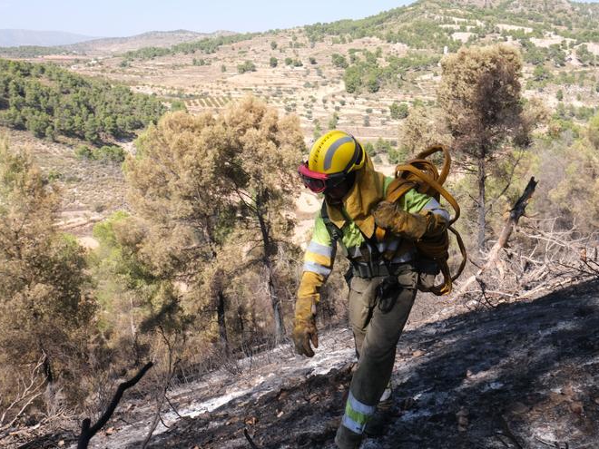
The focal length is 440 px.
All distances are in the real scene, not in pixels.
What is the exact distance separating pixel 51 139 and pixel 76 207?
15.8 m

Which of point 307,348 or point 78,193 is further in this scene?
point 78,193

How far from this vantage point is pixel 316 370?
4.84 meters

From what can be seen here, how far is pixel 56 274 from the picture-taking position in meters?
10.3

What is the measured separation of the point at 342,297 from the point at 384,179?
13.7 m

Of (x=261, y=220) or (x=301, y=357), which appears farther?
(x=261, y=220)

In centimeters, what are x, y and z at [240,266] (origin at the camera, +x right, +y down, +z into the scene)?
(-153, 111, 1177)

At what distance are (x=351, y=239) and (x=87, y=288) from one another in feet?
38.6

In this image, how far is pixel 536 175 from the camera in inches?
745

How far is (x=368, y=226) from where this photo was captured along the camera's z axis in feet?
7.25

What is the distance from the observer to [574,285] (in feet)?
17.9

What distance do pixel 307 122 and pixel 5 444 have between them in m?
67.3

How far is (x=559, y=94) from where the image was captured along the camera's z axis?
2898 inches

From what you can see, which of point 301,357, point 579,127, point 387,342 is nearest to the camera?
point 387,342

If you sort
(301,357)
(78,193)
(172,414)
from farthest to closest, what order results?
(78,193)
(301,357)
(172,414)

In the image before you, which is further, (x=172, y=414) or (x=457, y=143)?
(x=457, y=143)

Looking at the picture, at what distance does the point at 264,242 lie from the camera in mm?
11783

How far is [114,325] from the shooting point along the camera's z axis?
15977 mm

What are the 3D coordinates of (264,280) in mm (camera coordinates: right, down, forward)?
(-964, 1590, 12477)

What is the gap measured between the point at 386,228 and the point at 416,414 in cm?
141

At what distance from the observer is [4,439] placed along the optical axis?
195 inches

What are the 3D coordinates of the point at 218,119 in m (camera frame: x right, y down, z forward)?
(-2.11, -2.77, 11.72)

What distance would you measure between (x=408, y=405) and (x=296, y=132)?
9.17 metres
